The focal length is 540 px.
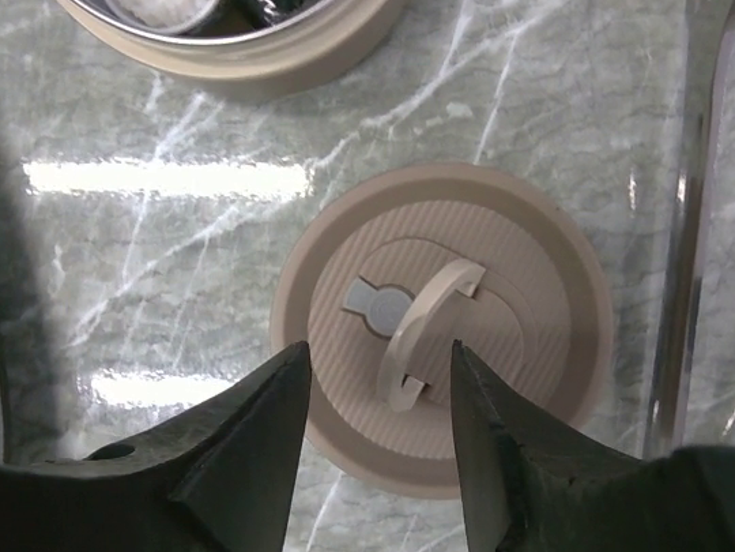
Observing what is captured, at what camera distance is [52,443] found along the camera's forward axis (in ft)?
0.686

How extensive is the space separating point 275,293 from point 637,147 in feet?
0.448

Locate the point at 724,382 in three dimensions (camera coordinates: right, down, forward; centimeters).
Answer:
(13.4, 4.0, 19.2)

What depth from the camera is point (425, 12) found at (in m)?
0.185

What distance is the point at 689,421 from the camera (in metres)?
0.194

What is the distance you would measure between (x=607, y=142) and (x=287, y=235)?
0.118m

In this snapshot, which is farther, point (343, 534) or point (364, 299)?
point (343, 534)

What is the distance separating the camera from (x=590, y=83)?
0.184 metres

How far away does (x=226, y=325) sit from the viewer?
0.200 meters

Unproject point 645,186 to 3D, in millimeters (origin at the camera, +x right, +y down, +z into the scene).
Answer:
(99, -32, 186)

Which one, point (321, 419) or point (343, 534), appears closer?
point (321, 419)

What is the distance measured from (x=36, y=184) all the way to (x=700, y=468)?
0.223 meters

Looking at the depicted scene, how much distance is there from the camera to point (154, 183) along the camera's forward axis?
196mm

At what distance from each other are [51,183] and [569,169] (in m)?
0.186

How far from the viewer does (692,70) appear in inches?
7.14

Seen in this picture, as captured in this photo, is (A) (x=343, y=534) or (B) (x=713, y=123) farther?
(A) (x=343, y=534)

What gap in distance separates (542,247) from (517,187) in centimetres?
2.3

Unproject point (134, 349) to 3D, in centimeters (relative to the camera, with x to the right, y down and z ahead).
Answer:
(-8.7, 2.8, 20.3)

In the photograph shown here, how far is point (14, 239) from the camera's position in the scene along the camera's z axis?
202 mm

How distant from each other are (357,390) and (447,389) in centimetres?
3.1

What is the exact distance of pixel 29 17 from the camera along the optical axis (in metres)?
0.193
